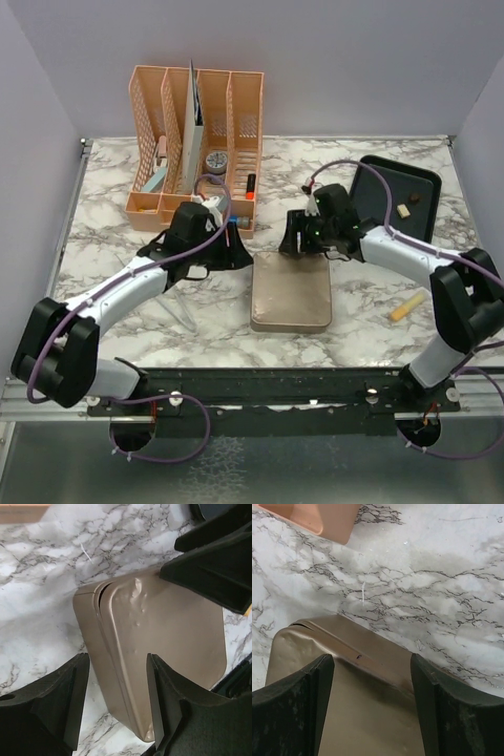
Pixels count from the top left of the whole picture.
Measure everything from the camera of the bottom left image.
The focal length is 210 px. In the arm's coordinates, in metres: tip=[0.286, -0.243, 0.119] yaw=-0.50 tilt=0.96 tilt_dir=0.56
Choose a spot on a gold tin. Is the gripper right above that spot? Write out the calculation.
Gold tin: at (172, 635)
Where the gripper would land: (68, 643)
Error right in the picture ≈ 0.095 m
Error up in the picture ≈ 0.009 m
Picture right, in the arm's axes = (cos(yaw), sin(yaw)) = (cos(-0.50), sin(-0.50)) = (0.878, -0.479)
Picture up, in the arm's axes = (-sin(yaw), cos(yaw)) = (0.479, 0.878)
Move = error right × picture right + error up × picture up = 0.095 × (0.878, -0.479) + 0.009 × (0.479, 0.878) = (0.088, -0.038) m
New position = tip + move = (0.286, -0.243) + (0.088, -0.038) = (0.374, -0.281) m
Distance to move = √(0.088² + (-0.038)²) = 0.096 m
Lined up (within 0.02 m)? 0.096 ≥ 0.02, so no
